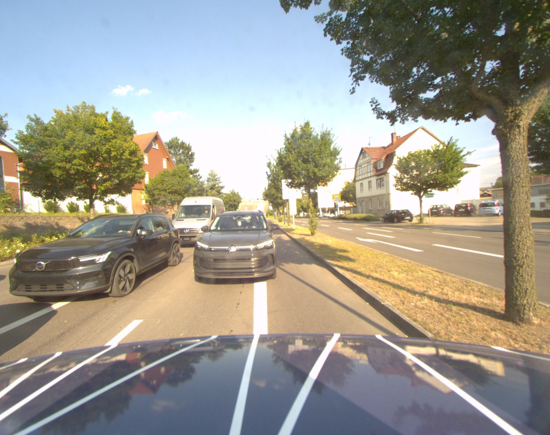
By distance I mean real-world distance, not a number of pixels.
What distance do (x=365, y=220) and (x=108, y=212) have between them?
3315 cm

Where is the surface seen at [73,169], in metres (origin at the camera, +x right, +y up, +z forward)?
(-10.93, 2.57, 12.00)

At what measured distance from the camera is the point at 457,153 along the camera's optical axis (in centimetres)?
2040

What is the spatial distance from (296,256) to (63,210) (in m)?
26.3

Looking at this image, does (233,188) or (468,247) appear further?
(233,188)

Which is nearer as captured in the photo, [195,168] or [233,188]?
[195,168]

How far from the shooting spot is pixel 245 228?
25.3 ft

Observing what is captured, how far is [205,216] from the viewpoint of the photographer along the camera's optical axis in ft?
39.4

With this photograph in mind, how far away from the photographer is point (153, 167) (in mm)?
34691

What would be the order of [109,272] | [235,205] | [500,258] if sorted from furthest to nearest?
1. [235,205]
2. [500,258]
3. [109,272]

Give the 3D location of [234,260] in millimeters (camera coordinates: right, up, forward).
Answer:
(-791, -819, 4541)

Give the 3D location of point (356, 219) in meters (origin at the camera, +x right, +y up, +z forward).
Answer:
(12.26, -0.22, 37.16)

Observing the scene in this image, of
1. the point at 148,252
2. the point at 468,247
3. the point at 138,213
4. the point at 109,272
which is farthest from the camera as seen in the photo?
the point at 138,213

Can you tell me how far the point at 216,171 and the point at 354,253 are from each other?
1869 inches

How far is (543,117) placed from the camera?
251cm

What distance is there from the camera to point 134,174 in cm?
1502

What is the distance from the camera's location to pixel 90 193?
14.2 m

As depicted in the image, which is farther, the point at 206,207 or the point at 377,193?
the point at 377,193

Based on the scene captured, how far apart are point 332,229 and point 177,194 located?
15.9 metres

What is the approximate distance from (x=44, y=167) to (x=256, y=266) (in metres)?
14.4

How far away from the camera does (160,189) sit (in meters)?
23.0

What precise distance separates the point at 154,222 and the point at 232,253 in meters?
3.10

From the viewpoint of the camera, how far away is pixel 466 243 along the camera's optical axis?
37.3 ft
